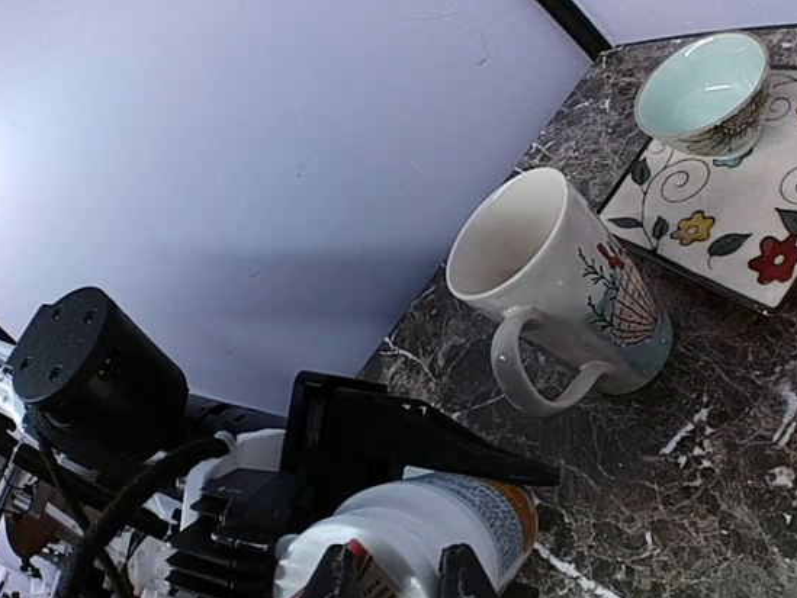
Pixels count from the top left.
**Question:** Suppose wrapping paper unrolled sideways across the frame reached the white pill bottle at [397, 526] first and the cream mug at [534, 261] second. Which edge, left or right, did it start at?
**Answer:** Left

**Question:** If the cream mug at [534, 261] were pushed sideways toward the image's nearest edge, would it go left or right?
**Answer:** Right

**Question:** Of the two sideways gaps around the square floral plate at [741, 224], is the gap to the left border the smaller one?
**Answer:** No

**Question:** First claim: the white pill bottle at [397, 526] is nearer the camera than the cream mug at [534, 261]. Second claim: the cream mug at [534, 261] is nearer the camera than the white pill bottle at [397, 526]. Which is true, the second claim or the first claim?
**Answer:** The first claim

